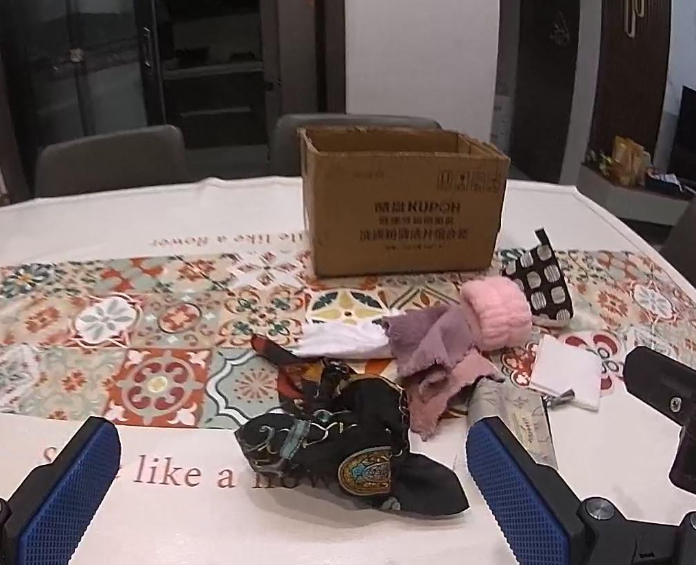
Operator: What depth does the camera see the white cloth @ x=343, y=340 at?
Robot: 400 millimeters
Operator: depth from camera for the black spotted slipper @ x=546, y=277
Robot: 435 millimeters
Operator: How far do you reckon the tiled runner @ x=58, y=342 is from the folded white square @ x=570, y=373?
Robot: 545 millimeters
